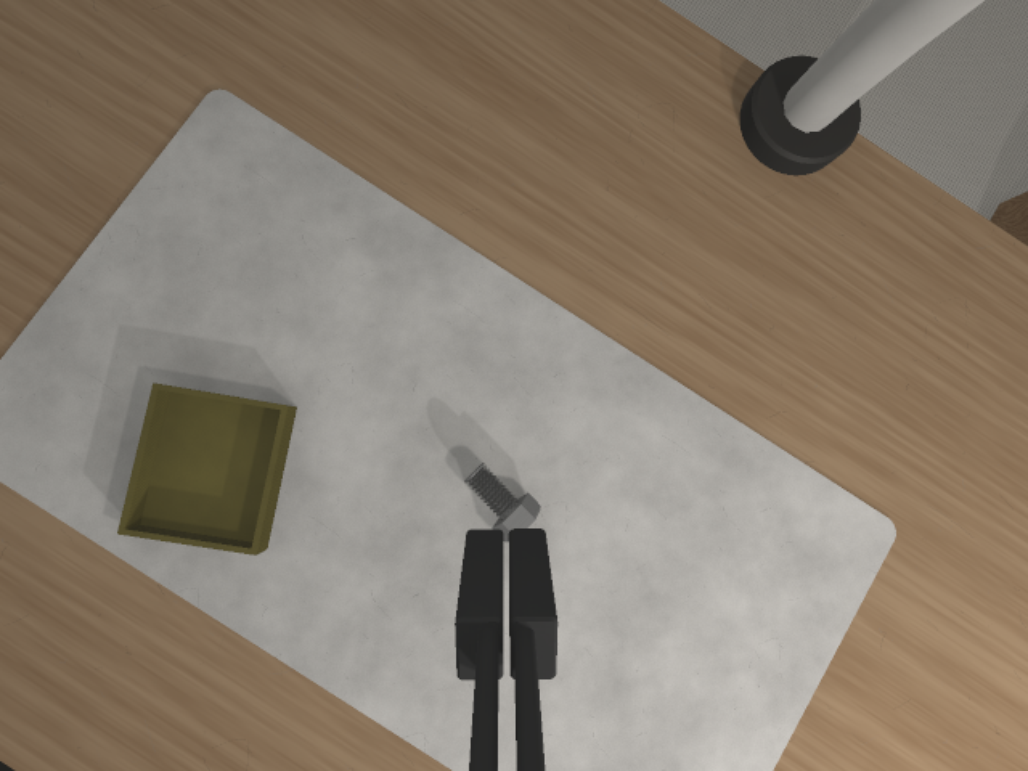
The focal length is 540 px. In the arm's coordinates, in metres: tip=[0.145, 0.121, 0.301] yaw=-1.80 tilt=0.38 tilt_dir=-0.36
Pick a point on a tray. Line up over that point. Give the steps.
Tray: at (208, 469)
Where the gripper would land: (486, 469)
Gap right in the image ≈ -0.197 m
Gap up in the image ≈ 0.001 m
Image right, in the arm's axes = (cos(yaw), sin(yaw)) = (cos(-1.80), sin(-1.80)) = (-0.227, -0.974)
Image up, in the arm's axes = (-sin(yaw), cos(yaw)) = (0.974, -0.227)
Move = gap right · image right + gap up · image up = -0.197 · (-0.227, -0.974) + 0.001 · (0.974, -0.227) = (0.046, 0.192) m
Goal = tip + move = (0.145, 0.121) + (0.046, 0.192) = (0.191, 0.313) m
Length of the move = √(0.046² + 0.192²) = 0.197 m
Lined up to begin with (within 0.02 m)? 0.197 ≥ 0.02, so no
